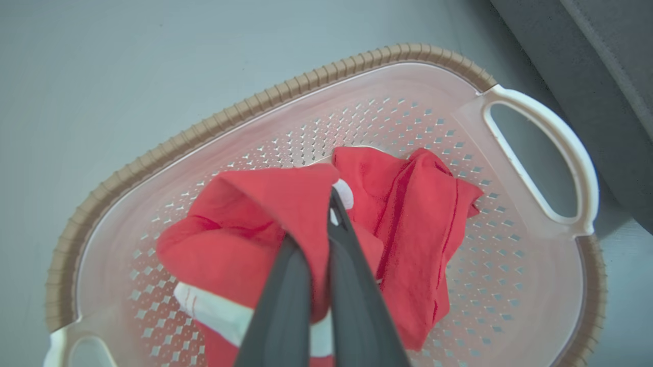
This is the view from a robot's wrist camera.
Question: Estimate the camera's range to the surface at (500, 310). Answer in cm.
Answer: 18.8

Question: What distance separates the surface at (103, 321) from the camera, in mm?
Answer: 126

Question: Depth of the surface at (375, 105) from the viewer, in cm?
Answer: 20.6

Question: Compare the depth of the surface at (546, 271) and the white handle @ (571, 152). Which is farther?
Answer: surface at (546, 271)

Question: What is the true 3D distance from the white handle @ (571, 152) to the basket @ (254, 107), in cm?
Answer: 19.0

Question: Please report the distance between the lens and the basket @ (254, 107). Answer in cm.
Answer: 14.5

